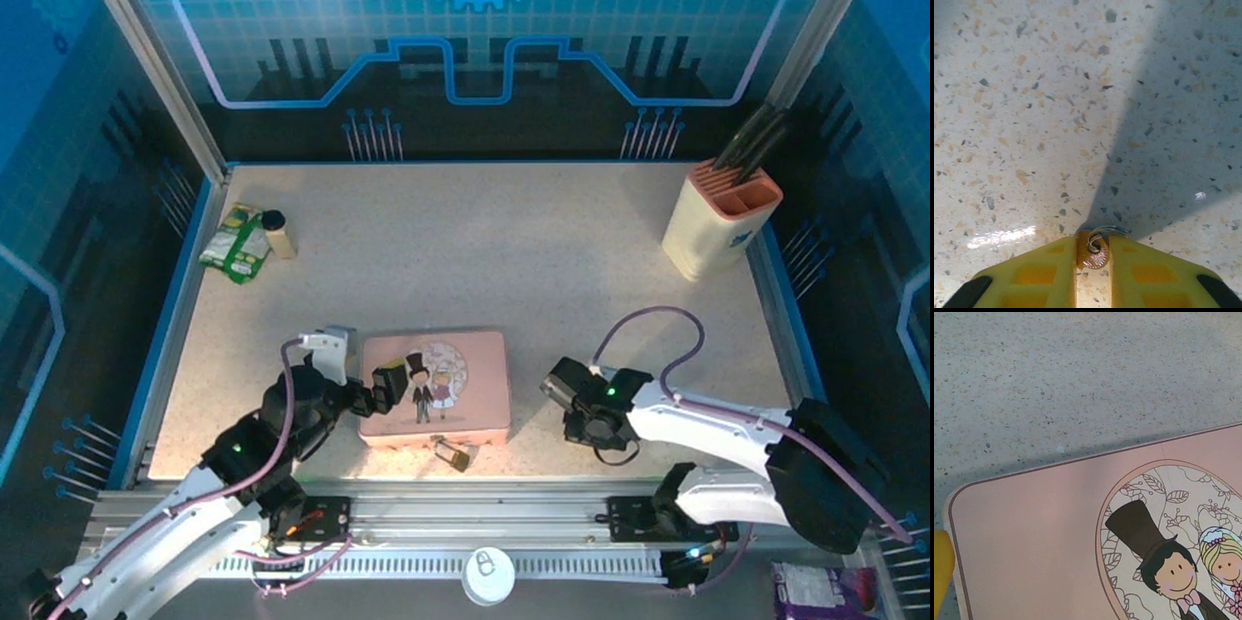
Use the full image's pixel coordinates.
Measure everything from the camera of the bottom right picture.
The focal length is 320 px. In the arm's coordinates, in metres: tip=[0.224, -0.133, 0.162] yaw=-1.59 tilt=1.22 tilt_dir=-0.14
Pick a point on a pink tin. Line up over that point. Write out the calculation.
Pink tin: pixel (1033, 538)
Spot straight below the gripper: (1062, 606)
Offset right in the image: about -0.018 m
Offset up in the image: about 0.029 m
Image right, in the arm's axes = (cos(yaw), sin(yaw)) = (cos(-1.59), sin(-1.59)) = (-0.019, -1.000)
Image up, in the arm's axes = (-sin(yaw), cos(yaw)) = (1.000, -0.019)
Move = offset right * image right + offset up * image up = -0.018 * (-0.019, -1.000) + 0.029 * (1.000, -0.019) = (0.029, 0.017) m
Goal = tip + move = (0.224, -0.133) + (0.029, 0.017) = (0.253, -0.116) m
Distance to move = sqrt(0.029^2 + 0.017^2) = 0.034 m
Lined up to begin with (within 0.02 m)? 0.034 >= 0.02, so no
